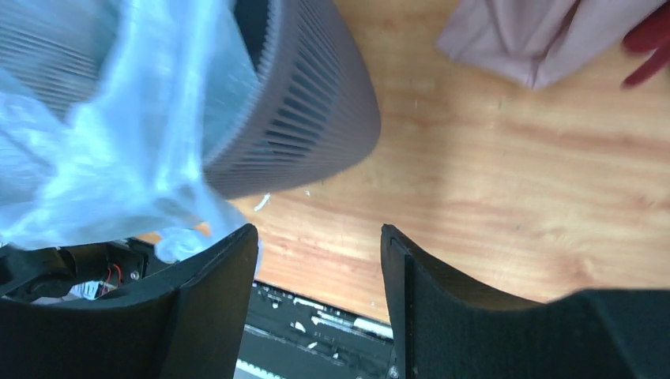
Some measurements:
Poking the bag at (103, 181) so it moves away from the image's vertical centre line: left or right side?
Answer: right
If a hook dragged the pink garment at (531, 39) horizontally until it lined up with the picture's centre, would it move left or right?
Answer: left
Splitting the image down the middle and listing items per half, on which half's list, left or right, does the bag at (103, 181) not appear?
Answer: right
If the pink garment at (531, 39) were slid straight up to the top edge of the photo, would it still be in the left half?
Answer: no
